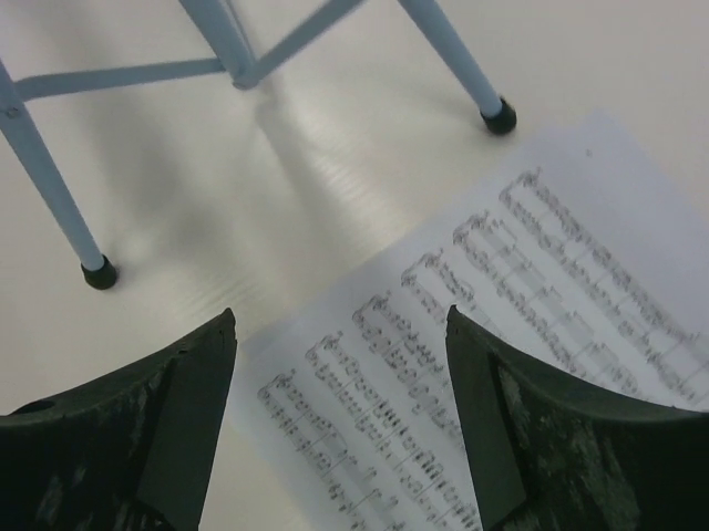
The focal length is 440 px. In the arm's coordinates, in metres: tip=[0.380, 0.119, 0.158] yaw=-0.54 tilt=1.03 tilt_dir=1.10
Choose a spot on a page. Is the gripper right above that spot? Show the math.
Page: pixel (340, 397)
Where the gripper would land: (372, 329)
Offset right in the picture: about -0.021 m
Offset up in the picture: about -0.044 m
Picture right, in the arm's axes = (cos(yaw), sin(yaw)) = (cos(-0.54), sin(-0.54)) = (0.858, -0.514)
Picture up, in the arm's axes = (-sin(yaw), cos(yaw)) = (0.514, 0.858)
Move = offset right * picture right + offset up * picture up = -0.021 * (0.858, -0.514) + (-0.044) * (0.514, 0.858) = (-0.041, -0.027) m
New position = tip + move = (0.380, 0.119) + (-0.041, -0.027) = (0.339, 0.092) m
Length of the move = sqrt((-0.041)^2 + (-0.027)^2) = 0.049 m
Lined up (within 0.02 m)? 0.049 >= 0.02, so no
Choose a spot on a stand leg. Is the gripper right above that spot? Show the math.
Stand leg: pixel (18, 127)
Where the gripper would land: (372, 329)
Offset right in the picture: about -0.145 m
Offset up in the picture: about 0.089 m
Picture right, in the arm's axes = (cos(yaw), sin(yaw)) = (cos(-0.54), sin(-0.54)) = (0.858, -0.514)
Picture up, in the arm's axes = (-sin(yaw), cos(yaw)) = (0.514, 0.858)
Move = offset right * picture right + offset up * picture up = -0.145 * (0.858, -0.514) + 0.089 * (0.514, 0.858) = (-0.079, 0.151) m
New position = tip + move = (0.380, 0.119) + (-0.079, 0.151) = (0.301, 0.270) m
Length of the move = sqrt((-0.079)^2 + 0.151^2) = 0.170 m
Lined up (within 0.02 m)? 0.170 >= 0.02, so no
